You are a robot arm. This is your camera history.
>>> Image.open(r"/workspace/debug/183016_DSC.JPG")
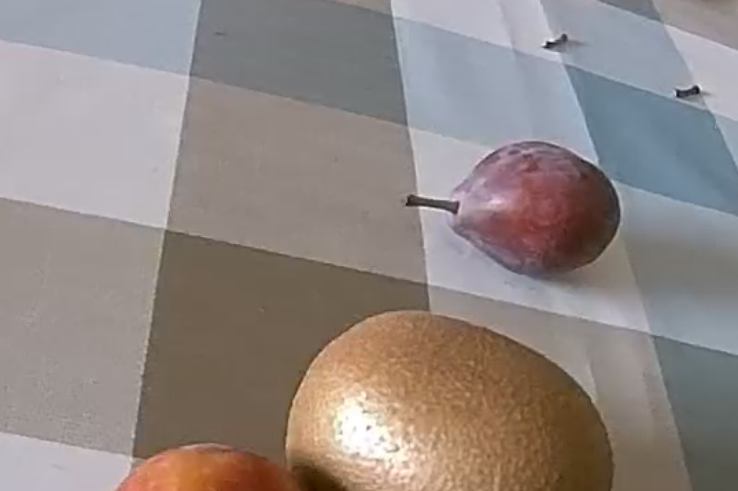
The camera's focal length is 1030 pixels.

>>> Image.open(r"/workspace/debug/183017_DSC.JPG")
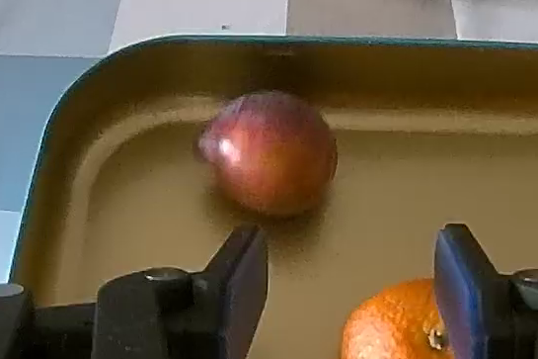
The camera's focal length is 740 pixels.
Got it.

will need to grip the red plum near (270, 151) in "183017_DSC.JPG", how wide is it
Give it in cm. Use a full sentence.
Measured across, the red plum near (270, 151) in "183017_DSC.JPG" comes to 3.6 cm.
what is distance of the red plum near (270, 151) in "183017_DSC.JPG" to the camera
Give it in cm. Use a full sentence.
The red plum near (270, 151) in "183017_DSC.JPG" has a depth from the camera of 20.2 cm.
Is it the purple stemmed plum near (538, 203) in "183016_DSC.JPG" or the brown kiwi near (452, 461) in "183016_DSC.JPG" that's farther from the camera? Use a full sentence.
Of the purple stemmed plum near (538, 203) in "183016_DSC.JPG" and the brown kiwi near (452, 461) in "183016_DSC.JPG", the one farther from the camera is the purple stemmed plum.
